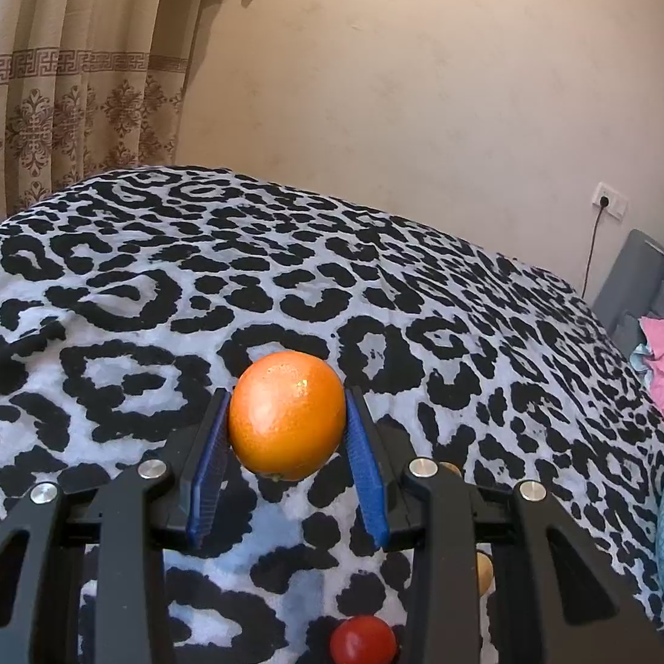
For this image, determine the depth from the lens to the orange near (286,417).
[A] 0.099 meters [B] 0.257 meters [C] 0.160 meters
A
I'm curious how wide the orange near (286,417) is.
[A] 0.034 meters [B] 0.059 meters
A
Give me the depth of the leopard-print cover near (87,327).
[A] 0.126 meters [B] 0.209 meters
B
